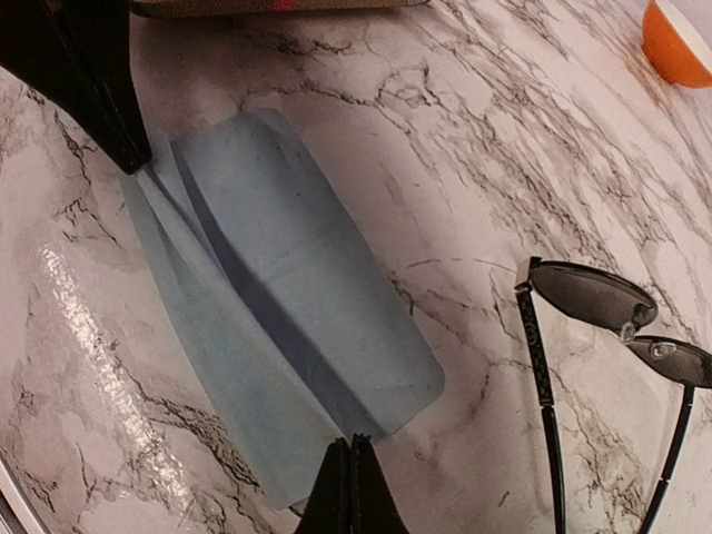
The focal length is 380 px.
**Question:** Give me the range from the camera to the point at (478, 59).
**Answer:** It's about 19.2 centimeters away.

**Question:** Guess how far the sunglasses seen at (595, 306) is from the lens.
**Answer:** 13.3 centimeters.

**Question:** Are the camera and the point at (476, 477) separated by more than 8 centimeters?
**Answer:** yes

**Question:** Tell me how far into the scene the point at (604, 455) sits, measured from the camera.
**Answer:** It's about 14.3 centimeters away.

